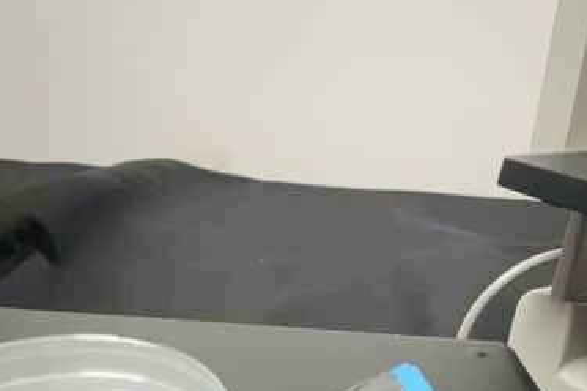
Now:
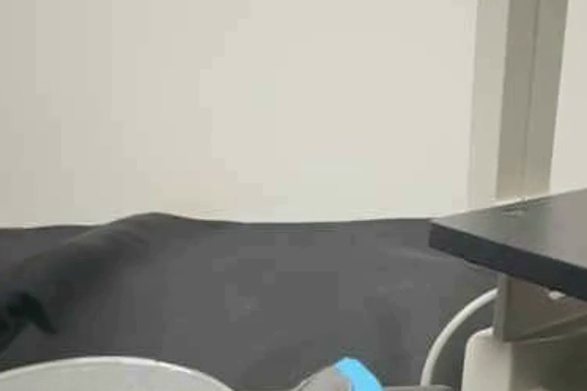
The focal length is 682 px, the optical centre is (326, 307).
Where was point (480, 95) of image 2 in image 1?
[563, 31]
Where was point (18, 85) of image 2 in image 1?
[40, 10]
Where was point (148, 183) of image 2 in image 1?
[166, 127]
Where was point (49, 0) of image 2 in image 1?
out of view
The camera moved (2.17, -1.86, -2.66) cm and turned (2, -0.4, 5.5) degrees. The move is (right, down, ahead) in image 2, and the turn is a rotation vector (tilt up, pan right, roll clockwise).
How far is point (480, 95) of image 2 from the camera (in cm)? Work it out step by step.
Same point in image 1: (563, 31)
Lens distortion: small
Without the rotation = (563, 31) rotated by (-2, 0.4, -5.5) degrees = (539, 36)
Parallax in x = 539 - 480 = 59 px
Pixels from centre = 539 - 326 = 213 px
Depth = (focal length * move right - pixels from centre * move ahead) / parallax = (682 * 2.17 - 213 * (-2.66)) / 59 = (1479.94 - (-566.58)) / 59 = 2046.52 / 59 = 34.7 cm
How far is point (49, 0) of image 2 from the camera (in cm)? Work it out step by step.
Same point in image 1: out of view, so can't triangulate
Estimated depth ≈ 104.0 cm
